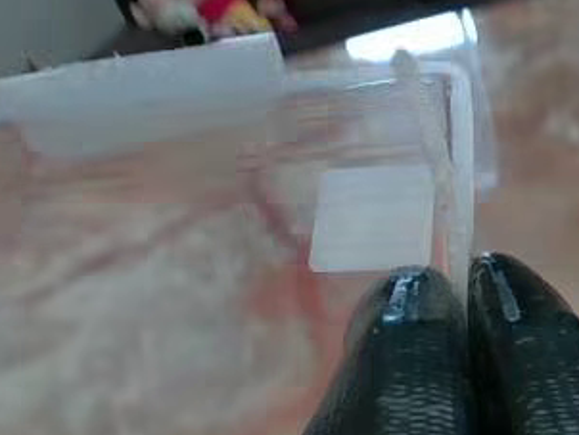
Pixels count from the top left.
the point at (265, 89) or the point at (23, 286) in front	The point at (265, 89)
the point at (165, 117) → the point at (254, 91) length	16 millimeters
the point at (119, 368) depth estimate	351 millimeters
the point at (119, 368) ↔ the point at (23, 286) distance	133 millimeters
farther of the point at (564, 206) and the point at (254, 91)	The point at (564, 206)
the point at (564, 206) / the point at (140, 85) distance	273 millimeters
